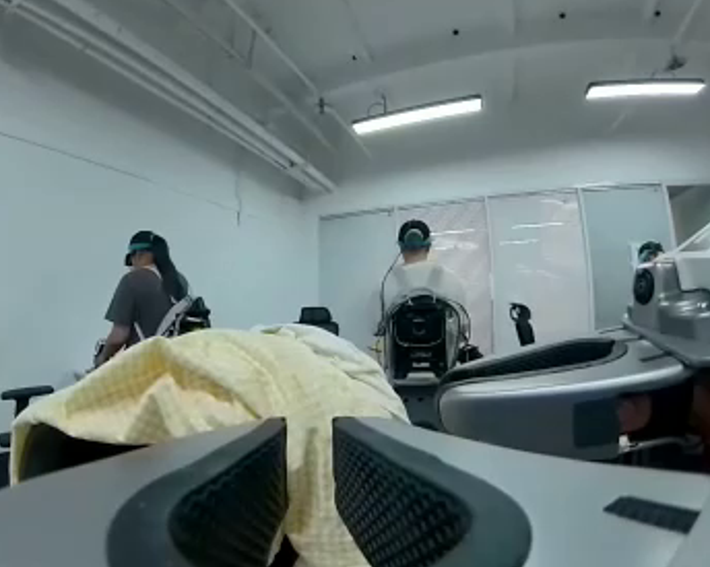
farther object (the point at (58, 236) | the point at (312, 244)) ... point at (312, 244)
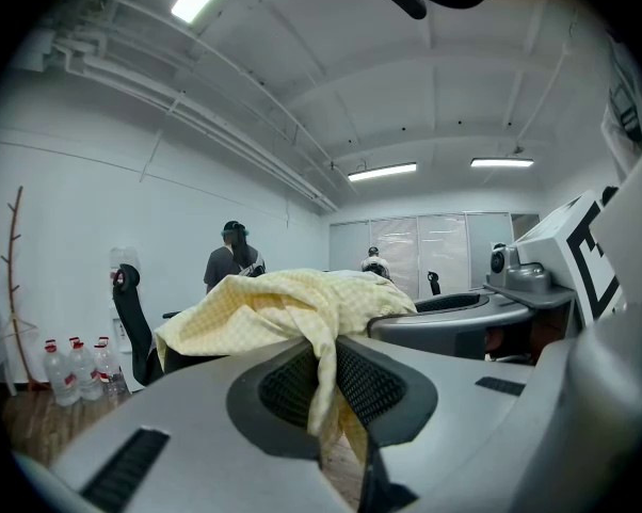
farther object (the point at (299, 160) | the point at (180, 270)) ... point at (299, 160)
